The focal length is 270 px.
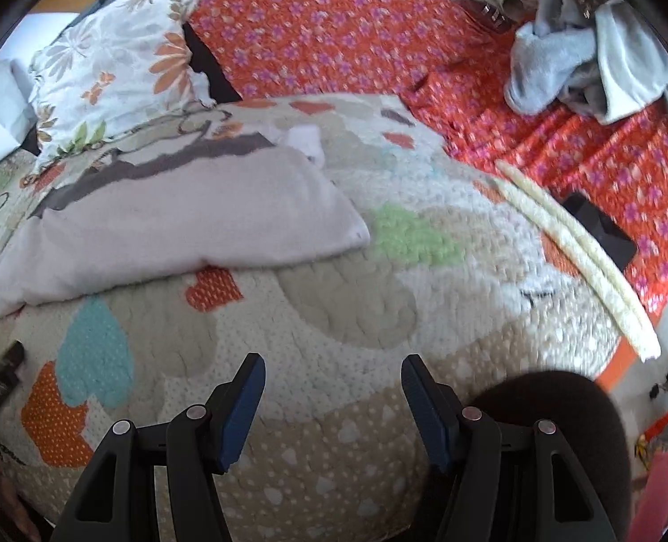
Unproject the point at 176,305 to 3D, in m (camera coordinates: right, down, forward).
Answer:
(-0.107, 0.022, 0.163)

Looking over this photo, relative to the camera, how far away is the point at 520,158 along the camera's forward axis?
379 millimetres

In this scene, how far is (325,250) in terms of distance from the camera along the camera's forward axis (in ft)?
0.661

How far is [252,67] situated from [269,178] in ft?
1.459

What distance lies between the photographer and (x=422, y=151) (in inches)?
15.41

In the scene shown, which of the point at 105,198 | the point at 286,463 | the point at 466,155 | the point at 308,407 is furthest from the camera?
the point at 466,155

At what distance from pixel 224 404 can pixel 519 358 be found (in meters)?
0.203

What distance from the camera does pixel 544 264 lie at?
243 mm

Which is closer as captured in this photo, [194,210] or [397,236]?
[194,210]

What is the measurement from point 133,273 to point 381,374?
183mm

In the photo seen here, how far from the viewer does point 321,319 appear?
0.174m

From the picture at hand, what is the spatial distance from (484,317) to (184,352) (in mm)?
215

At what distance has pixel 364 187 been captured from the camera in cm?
29.4

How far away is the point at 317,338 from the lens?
165mm

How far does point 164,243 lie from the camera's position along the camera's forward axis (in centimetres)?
17.1

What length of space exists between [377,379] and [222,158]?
0.843ft

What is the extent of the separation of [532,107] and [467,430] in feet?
1.759

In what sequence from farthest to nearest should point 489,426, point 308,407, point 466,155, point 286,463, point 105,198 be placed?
point 466,155, point 105,198, point 308,407, point 286,463, point 489,426

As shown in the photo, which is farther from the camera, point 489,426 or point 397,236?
point 397,236

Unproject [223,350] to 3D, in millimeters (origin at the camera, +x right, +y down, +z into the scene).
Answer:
(-66, 47, 149)

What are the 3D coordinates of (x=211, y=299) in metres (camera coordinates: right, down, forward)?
(-0.082, 0.018, 0.171)

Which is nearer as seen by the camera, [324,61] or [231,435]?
[231,435]

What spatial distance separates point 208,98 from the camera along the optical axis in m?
0.449
